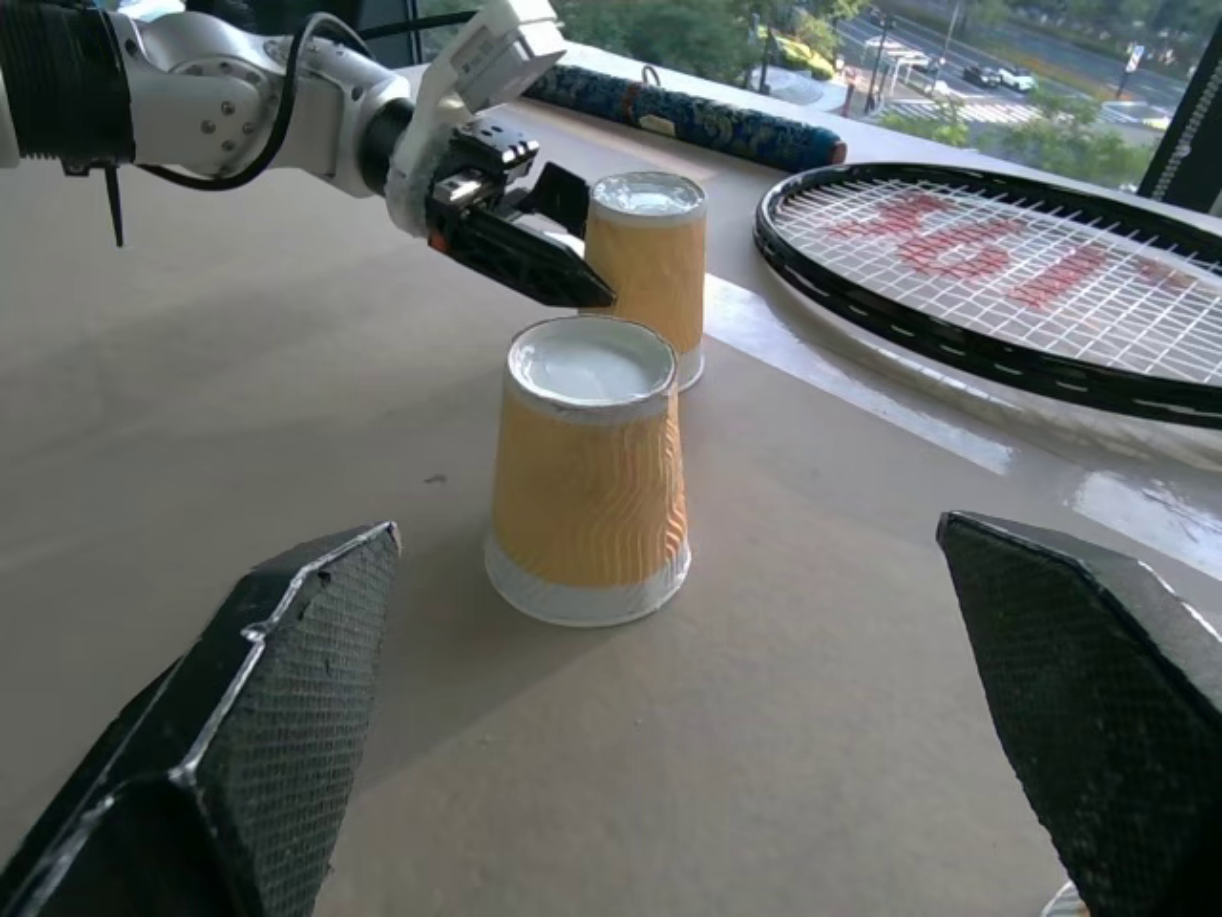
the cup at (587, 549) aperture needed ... 5.9 cm
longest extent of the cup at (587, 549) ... 10.4 cm
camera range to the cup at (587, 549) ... 24.0 cm
